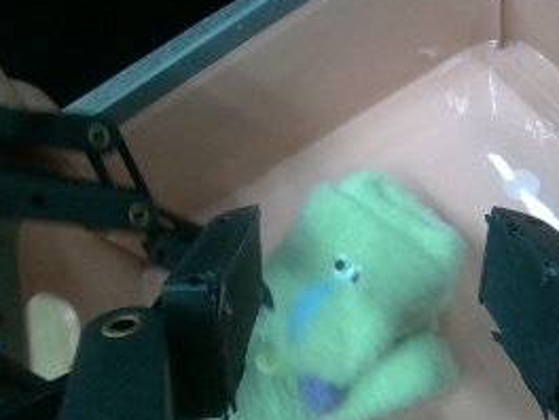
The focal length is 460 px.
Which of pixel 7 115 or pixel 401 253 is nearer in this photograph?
pixel 7 115

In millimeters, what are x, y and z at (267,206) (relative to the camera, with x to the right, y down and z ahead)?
(-6, -2, 255)

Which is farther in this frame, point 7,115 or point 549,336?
point 7,115

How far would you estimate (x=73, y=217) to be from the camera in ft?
0.40

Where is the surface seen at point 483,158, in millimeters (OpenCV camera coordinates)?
(99, -25, 215)

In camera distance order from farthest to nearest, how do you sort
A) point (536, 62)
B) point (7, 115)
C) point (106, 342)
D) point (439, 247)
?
point (536, 62) → point (439, 247) → point (7, 115) → point (106, 342)

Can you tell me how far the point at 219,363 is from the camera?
0.07 m

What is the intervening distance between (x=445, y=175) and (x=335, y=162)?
2.32 inches

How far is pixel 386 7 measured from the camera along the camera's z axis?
0.687ft

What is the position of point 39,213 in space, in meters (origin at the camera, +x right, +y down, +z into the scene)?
(-0.058, 0.001, 0.119)

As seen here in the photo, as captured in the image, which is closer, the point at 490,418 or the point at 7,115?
the point at 7,115

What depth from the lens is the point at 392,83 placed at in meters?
0.24

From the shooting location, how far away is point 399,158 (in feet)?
0.77

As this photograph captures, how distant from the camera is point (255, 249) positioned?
9.6 cm

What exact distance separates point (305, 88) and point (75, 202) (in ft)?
0.46

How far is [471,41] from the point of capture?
0.24m

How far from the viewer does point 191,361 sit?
73 mm

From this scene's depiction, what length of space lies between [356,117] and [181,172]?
0.10m

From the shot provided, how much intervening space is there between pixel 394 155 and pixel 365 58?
0.05 metres

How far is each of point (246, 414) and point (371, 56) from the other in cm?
17.3

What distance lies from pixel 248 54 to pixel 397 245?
0.11 metres

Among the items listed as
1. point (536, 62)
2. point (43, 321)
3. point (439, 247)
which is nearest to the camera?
point (439, 247)

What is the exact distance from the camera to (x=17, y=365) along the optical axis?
0.12 metres
